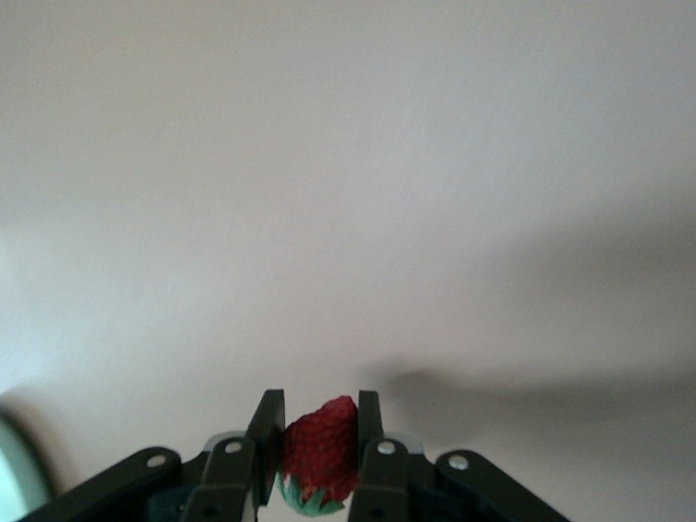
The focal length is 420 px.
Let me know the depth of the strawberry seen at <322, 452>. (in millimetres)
131 millimeters
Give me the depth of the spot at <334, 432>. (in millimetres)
136 millimeters
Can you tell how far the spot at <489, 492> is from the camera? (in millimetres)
98 millimeters
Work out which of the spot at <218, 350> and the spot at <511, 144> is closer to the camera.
the spot at <511, 144>
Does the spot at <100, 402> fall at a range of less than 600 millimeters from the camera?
yes
